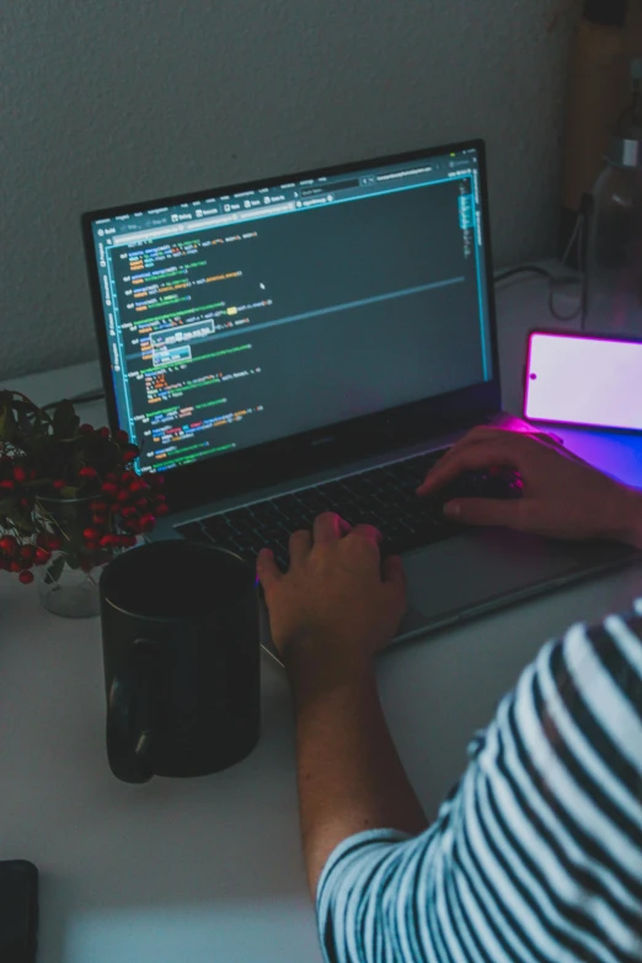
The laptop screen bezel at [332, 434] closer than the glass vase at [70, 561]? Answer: nope
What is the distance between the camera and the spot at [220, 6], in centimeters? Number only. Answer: 128.1
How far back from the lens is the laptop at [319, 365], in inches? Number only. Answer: 46.3
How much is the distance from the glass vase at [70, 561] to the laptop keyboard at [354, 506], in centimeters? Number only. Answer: 20.6
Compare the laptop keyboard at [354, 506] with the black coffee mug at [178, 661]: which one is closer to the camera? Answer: black coffee mug
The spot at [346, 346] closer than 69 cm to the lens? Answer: nope
